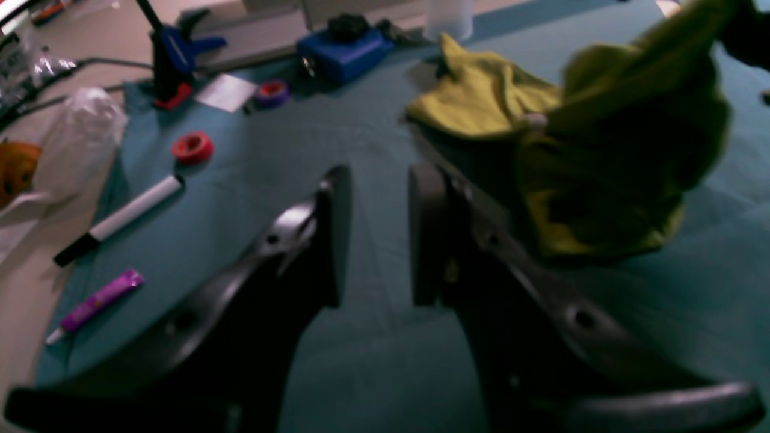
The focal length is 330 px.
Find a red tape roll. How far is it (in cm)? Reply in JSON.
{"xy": [192, 147], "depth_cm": 43.3}
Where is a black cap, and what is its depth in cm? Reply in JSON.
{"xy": [76, 250], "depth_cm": 33.5}
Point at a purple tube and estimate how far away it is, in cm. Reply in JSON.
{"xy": [97, 304], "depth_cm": 29.4}
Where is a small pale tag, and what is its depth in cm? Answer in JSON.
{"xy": [535, 121], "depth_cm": 27.8}
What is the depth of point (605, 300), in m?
0.253
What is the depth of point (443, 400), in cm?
22.5
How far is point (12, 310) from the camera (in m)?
0.314
